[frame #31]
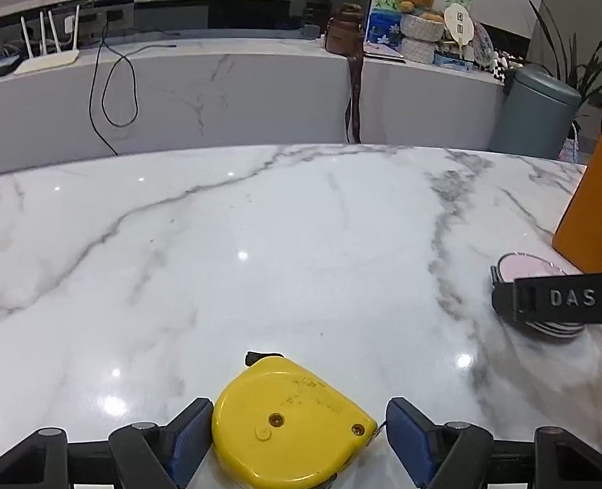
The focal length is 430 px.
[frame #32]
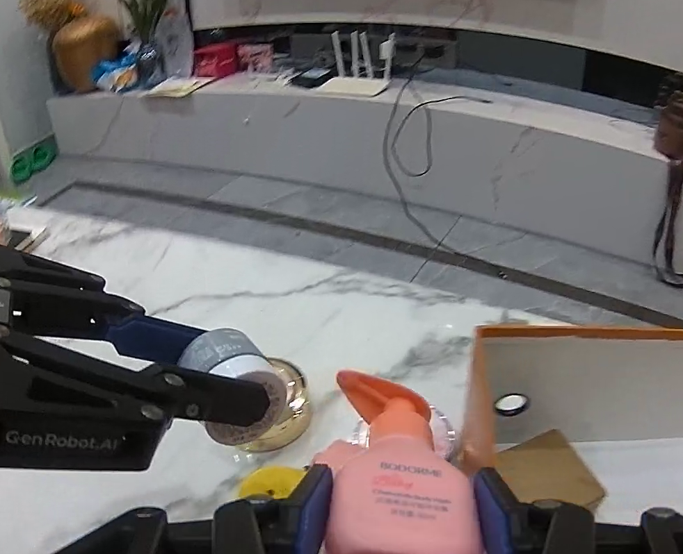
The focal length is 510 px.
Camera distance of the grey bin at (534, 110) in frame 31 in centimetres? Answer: 119.4
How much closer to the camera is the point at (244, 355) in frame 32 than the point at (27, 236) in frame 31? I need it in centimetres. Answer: 4.9
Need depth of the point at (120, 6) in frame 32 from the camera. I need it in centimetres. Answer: 192.9
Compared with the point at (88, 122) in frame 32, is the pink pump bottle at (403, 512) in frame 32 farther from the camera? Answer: no
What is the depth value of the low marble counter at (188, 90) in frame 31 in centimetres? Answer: 115.0
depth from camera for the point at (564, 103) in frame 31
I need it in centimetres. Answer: 113.1
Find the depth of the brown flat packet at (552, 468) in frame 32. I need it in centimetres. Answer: 28.1
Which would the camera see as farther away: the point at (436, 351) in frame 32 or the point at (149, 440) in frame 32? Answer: point at (436, 351) in frame 32
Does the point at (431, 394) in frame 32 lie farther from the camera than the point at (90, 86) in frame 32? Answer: no
